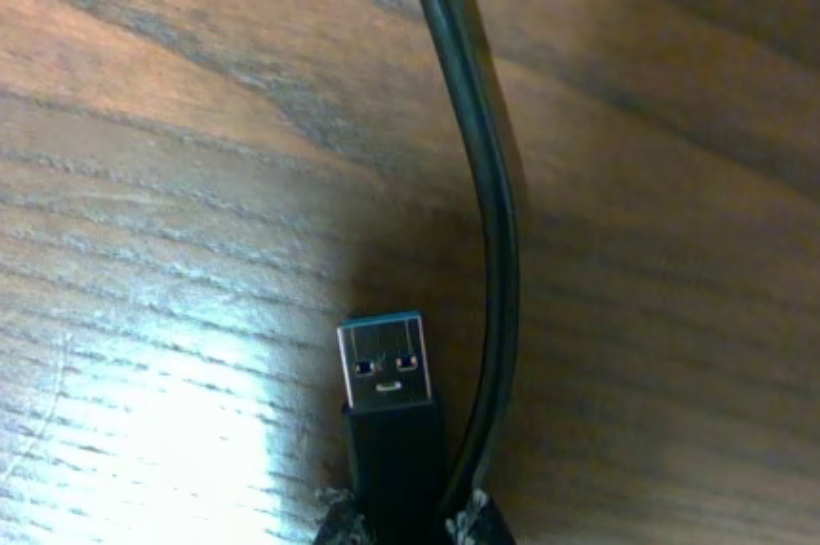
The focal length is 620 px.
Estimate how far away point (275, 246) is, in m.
0.091
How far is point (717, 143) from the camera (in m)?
0.087
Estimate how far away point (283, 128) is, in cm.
8.8
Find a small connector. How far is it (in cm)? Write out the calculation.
Pixel: (388, 382)
Edge pixels: (378, 317), (391, 406)
Size in pixels = √((391 − 378)² + (406 − 317)²) = 90 px
Physical size ≈ 1.3 cm
Distance = focal length × physical size / size in pixels = 620 × 1.3 / 90 = 9.0 cm
